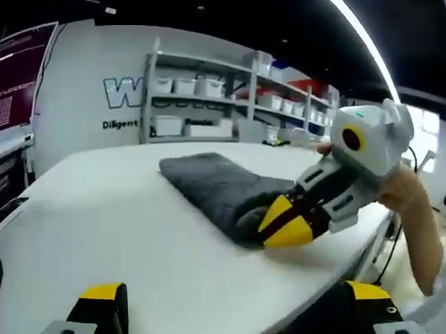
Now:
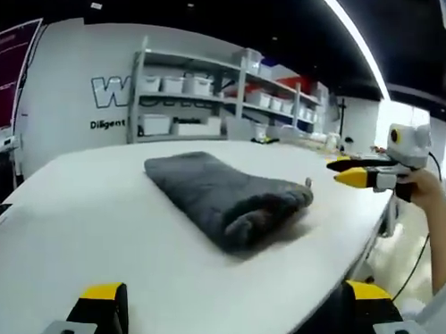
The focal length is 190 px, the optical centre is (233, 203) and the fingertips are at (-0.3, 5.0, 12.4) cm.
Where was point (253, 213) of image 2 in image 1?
[261, 208]
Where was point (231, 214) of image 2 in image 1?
[242, 209]
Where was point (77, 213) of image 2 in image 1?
[94, 207]
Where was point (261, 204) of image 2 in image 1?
[269, 201]
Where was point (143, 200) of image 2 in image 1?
[157, 197]
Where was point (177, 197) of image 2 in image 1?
[191, 194]
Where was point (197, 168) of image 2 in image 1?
[209, 168]
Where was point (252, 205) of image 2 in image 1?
[260, 201]
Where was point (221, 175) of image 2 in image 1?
[232, 175]
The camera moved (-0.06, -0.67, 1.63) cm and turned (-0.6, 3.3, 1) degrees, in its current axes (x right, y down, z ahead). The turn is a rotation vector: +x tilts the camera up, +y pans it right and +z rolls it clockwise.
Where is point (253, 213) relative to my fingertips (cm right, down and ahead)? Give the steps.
Match in image 1: (261, 208)
Lens distortion: small
Corrected for the turn = (261, 208) rotated by (0.6, -3.3, -1) degrees = (250, 206)
Shift in y = 206 - 213 = -7 px, too small to triangulate
Depth by eye ~ 18.7 cm
Right of the camera = (x - centre x) * depth / focal length = (253 - 233) * 18.7 / 190 = 2.0 cm
Down from the camera = (y - centre y) * depth / focal length = (213 - 203) * 18.7 / 190 = 1.0 cm
From the fingertips = (right, down, depth) - fingertips = (2.0, 1.0, 18.7) - (-0.3, 5.0, 12.4) = (2.3, -4.0, 6.3) cm
Between the fingers? no
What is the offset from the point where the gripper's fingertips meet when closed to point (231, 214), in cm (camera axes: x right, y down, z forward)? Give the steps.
Match in image 1: (242, 209)
Lens distortion: small
Corrected for the turn = (242, 209) rotated by (0.6, -3.3, -1) degrees = (231, 207)
Shift in y = 207 - 214 = -7 px, too small to triangulate
Depth by eye ~ 19.0 cm
Right of the camera = (x - centre x) * depth / focal length = (231 - 233) * 19.0 / 190 = -0.2 cm
Down from the camera = (y - centre y) * depth / focal length = (214 - 203) * 19.0 / 190 = 1.1 cm
From the fingertips = (right, down, depth) - fingertips = (-0.2, 1.1, 19.0) - (-0.3, 5.0, 12.4) = (0.1, -3.9, 6.6) cm
Between the fingers? no
